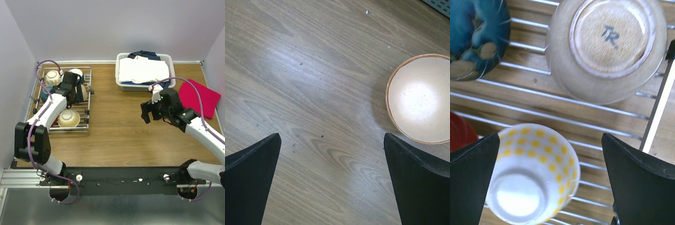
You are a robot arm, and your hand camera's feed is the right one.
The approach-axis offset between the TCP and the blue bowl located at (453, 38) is 6.4 cm.
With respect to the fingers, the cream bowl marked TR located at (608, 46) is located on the right.
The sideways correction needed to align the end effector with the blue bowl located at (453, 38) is 8.0 cm to the left.
